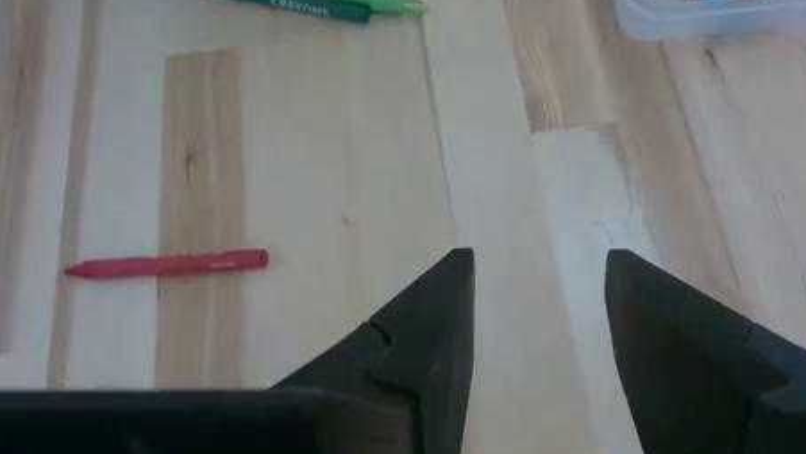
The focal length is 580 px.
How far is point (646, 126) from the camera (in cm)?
28.8
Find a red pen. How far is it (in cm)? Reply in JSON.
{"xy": [252, 258], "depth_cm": 25.7}
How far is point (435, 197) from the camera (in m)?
0.272
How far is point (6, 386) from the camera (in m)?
0.238
